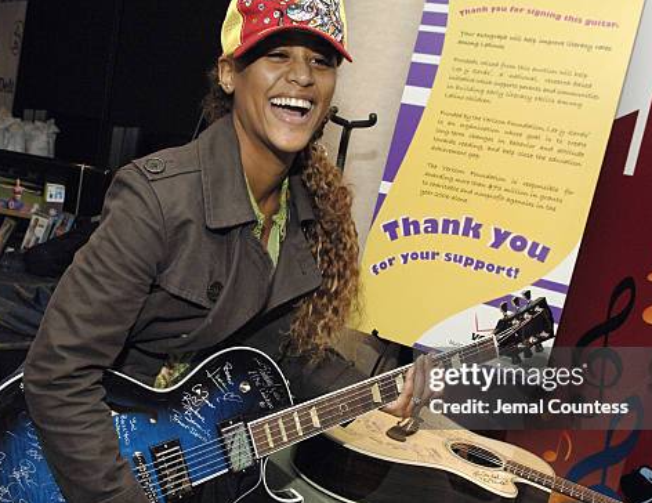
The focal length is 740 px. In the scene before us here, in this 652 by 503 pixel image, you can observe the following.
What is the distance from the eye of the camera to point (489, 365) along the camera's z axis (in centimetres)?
242

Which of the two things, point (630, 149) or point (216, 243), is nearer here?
point (216, 243)

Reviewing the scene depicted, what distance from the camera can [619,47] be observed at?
7.18ft

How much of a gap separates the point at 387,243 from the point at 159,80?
2878 mm

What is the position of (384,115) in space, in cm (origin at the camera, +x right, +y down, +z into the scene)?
(22, -51, 280)

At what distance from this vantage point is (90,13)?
567 centimetres

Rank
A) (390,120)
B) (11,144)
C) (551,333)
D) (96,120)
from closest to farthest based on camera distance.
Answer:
(551,333) < (390,120) < (11,144) < (96,120)

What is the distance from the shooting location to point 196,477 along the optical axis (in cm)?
154

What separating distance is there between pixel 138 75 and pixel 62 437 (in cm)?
412

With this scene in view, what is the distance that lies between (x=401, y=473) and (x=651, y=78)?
1506 millimetres

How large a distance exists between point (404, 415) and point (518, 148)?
3.23 feet

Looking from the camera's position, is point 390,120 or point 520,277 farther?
point 390,120

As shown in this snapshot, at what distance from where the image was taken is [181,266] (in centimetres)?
145

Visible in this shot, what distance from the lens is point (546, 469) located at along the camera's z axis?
2.02 metres

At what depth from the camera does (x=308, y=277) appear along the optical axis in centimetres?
172

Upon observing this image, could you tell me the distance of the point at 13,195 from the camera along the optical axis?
3939 mm

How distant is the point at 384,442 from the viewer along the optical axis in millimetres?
1951

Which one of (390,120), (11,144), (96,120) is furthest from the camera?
(96,120)

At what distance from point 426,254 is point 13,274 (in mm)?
2008

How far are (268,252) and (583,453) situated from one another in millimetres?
1458

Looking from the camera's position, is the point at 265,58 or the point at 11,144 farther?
the point at 11,144

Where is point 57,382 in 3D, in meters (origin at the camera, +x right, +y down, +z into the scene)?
(-0.48, 0.23, 1.33)

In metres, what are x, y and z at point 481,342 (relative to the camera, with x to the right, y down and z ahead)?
(0.39, 0.23, 1.84)
